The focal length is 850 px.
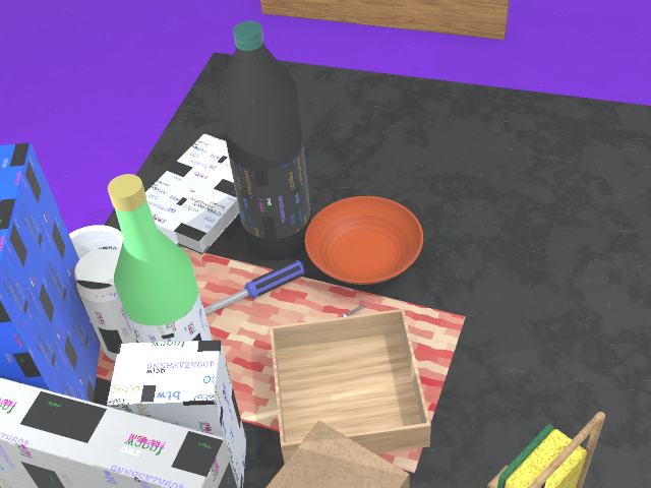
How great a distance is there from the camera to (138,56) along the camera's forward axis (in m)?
2.462

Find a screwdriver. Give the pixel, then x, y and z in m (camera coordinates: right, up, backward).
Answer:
(262, 285), at (-0.075, -0.049, -1.024)

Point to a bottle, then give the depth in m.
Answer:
(264, 147), 0.940 m

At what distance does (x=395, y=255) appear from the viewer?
3.487ft

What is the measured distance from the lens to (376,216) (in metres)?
1.096

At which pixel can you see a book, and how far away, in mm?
(195, 196), 1128 mm

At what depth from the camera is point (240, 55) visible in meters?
0.888

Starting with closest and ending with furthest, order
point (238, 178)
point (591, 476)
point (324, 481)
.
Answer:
point (324, 481), point (591, 476), point (238, 178)

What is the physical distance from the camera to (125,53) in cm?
247.7

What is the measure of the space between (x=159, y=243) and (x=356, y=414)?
0.955ft

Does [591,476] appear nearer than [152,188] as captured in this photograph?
Yes

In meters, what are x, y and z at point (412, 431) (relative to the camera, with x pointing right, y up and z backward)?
(0.088, -0.189, -0.859)

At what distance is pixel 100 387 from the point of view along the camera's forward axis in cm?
96.4

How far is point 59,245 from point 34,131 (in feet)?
4.889

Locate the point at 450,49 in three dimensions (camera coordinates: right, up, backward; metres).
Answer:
(0.349, 0.545, -2.388)

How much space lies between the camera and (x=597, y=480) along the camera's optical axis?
0.851 metres

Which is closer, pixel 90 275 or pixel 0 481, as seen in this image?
pixel 0 481

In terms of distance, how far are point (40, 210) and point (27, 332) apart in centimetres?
13.1

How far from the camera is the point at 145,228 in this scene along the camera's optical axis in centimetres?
76.5

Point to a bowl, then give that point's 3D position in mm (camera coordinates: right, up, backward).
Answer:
[363, 239], at (49, 6, -1085)

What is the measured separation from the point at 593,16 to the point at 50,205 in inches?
78.60
